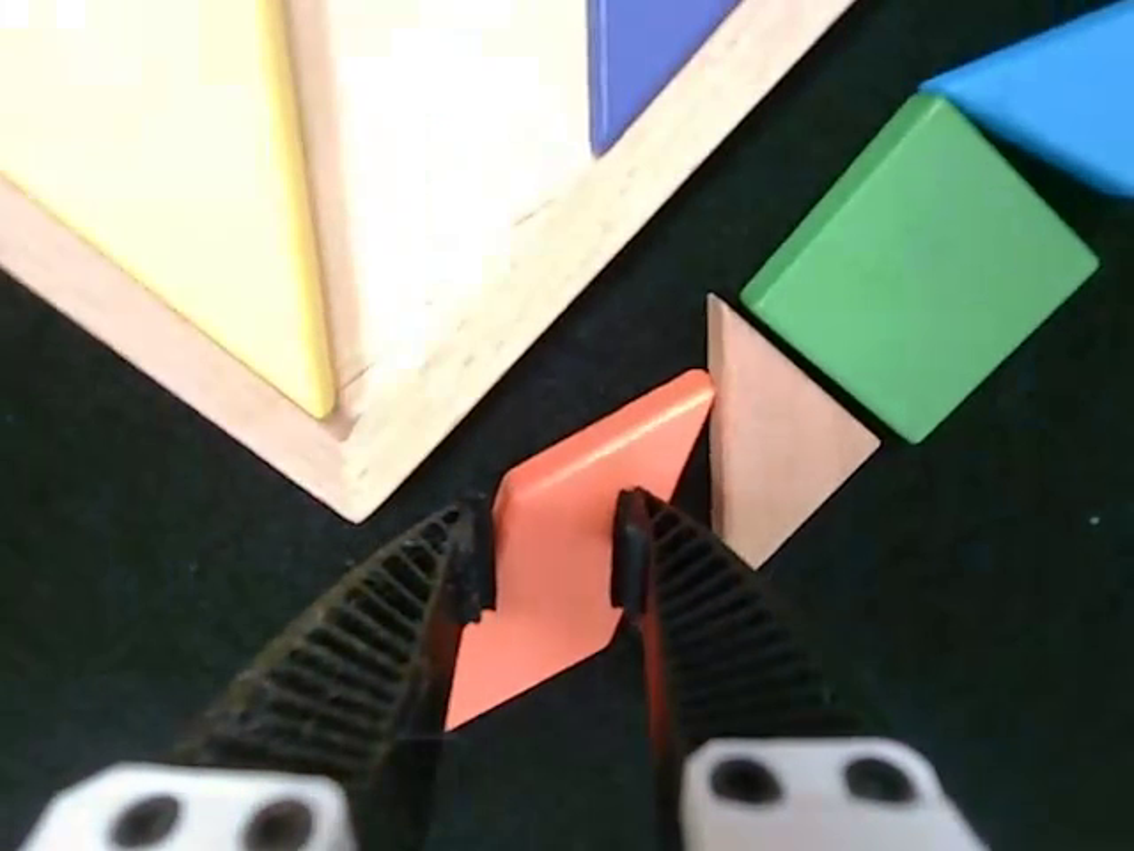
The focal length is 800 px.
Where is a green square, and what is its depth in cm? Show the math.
Pixel: (931, 261)
Edges: (833, 189), (1003, 359)
Apparent size = √((1003 - 833)² + (359 - 189)²) = 240 px
Actual size ≈ 3.6 cm
Distance = focal length · actual size / apparent size = 800 · 3.6 / 240 = 12.0 cm
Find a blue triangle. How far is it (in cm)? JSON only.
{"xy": [1053, 93], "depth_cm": 10.3}
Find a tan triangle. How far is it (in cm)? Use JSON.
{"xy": [785, 444], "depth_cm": 12.3}
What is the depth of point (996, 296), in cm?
11.4
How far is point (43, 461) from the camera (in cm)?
12.4
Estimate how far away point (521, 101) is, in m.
0.105
